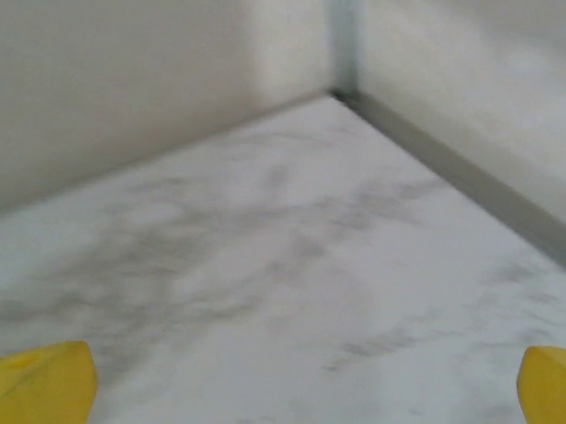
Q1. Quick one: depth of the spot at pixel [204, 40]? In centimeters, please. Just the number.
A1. 51.2

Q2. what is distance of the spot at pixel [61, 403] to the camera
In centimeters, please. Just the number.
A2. 8.6

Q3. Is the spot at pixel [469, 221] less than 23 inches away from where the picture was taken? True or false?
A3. true

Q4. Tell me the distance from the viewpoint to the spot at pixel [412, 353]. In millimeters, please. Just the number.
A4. 300

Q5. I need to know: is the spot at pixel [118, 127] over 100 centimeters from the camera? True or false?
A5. false

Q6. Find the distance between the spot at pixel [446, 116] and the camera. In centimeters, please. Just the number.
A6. 46.7

